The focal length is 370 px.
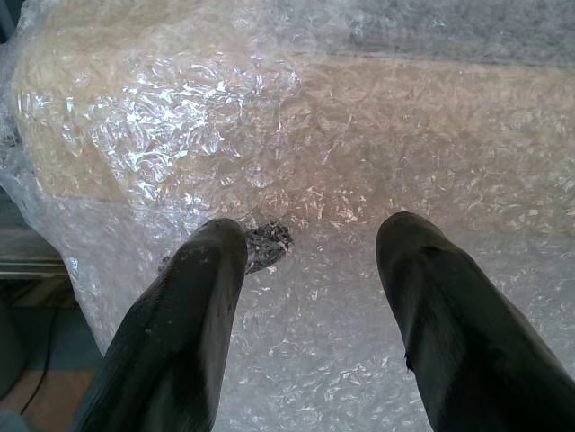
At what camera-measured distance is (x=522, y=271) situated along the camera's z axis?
137 mm

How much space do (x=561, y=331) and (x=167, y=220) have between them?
166 millimetres

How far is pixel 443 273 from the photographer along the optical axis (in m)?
0.070

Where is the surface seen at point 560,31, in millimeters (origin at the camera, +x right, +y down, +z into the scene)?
(86, -58, 115)

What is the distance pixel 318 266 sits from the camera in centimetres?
14.3

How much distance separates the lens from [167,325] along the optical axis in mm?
61

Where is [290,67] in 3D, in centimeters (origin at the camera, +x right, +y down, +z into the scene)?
(0.0, -4.7, 11.5)

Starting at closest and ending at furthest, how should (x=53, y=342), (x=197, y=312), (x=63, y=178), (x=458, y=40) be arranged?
1. (x=197, y=312)
2. (x=458, y=40)
3. (x=63, y=178)
4. (x=53, y=342)

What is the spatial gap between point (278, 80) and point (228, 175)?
37 mm

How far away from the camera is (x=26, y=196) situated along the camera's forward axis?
14.1 cm

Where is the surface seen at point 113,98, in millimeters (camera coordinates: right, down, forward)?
(-60, -39, 123)

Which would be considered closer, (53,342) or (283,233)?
(283,233)

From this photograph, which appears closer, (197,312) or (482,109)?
(197,312)

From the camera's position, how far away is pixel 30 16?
0.427 ft

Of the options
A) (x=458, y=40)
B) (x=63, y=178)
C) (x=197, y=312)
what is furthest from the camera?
(x=63, y=178)

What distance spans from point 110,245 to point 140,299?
9.6cm

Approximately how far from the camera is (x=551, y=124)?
116mm

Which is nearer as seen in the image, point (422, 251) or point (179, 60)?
point (422, 251)

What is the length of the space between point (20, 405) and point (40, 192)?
645 millimetres

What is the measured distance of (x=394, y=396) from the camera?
0.570 feet

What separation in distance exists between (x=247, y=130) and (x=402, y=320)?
77mm

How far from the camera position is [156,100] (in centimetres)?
12.3

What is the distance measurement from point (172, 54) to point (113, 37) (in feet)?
0.070
